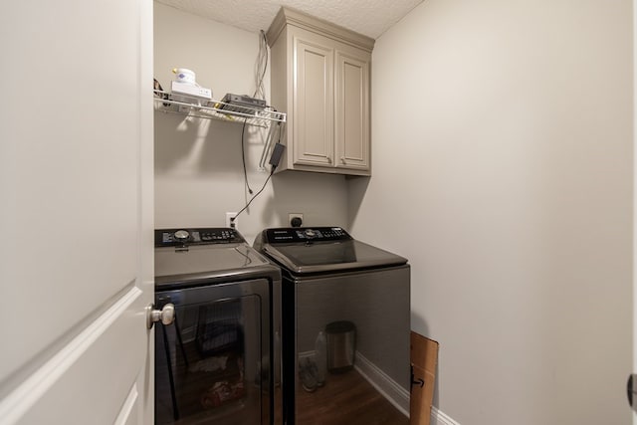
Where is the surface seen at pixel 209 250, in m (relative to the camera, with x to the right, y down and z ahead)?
(-0.57, 0.20, 1.27)

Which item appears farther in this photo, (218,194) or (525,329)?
(218,194)

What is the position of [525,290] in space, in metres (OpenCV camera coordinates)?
(0.88, 0.33, 1.05)

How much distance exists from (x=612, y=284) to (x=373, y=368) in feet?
3.21

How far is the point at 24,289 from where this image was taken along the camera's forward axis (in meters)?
0.22

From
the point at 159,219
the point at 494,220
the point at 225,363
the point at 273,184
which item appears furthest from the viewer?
the point at 273,184

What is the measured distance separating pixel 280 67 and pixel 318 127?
1.57 ft

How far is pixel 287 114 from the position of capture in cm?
155

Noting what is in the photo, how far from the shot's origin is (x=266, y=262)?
1130 mm

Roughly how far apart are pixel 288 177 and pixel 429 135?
1013 mm

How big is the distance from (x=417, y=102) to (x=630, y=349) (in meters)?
1.41

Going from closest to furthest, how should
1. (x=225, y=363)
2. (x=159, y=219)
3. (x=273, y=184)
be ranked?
(x=225, y=363)
(x=159, y=219)
(x=273, y=184)

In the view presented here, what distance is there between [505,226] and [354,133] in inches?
43.5

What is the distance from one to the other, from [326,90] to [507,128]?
1.08 meters

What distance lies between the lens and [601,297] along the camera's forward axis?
855mm

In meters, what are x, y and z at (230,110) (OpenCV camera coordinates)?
(-0.54, -0.62, 1.51)

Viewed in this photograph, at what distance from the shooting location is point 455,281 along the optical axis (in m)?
1.32

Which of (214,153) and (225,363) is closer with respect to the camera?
(225,363)

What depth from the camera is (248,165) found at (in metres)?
1.75

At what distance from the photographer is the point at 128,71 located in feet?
1.64

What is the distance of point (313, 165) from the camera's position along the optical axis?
1.65 meters

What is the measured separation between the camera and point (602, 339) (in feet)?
2.79

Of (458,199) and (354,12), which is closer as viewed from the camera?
(458,199)
